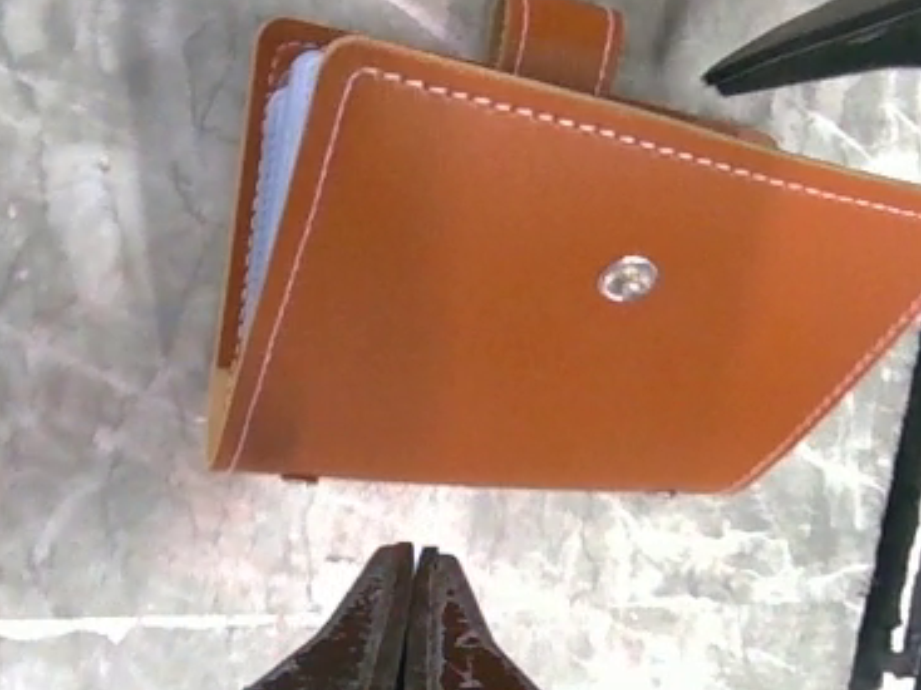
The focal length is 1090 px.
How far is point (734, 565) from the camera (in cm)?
23.9
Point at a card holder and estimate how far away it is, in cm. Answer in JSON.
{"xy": [568, 292], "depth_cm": 16.0}
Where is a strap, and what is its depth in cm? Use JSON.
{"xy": [553, 33], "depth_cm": 18.1}
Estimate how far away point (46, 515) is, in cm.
18.1
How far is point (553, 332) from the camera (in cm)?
16.6
